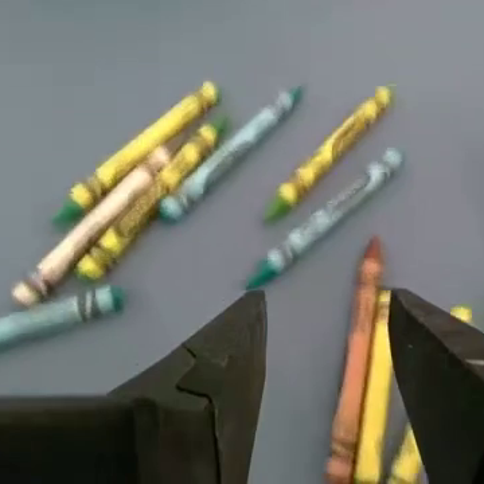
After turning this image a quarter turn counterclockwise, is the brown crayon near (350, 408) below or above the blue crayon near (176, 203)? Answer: Above.
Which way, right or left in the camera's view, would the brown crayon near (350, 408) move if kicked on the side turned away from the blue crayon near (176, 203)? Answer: Left.
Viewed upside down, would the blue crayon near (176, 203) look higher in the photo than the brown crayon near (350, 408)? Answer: No.
